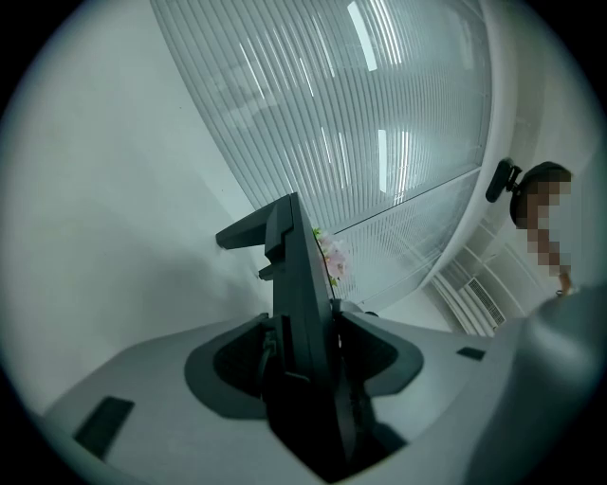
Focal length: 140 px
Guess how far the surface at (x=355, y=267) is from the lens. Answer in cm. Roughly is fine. Approximately 84 cm.
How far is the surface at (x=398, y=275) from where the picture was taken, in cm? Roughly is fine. The camera is 124 cm from the surface at (x=398, y=275).
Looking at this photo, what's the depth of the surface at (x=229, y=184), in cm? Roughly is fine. I'd estimate 31 cm.
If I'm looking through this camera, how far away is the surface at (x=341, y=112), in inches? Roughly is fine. The camera is 12 in from the surface at (x=341, y=112).
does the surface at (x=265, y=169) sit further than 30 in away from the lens no
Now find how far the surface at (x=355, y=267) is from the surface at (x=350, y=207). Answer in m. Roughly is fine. Somewhere around 0.43 m.
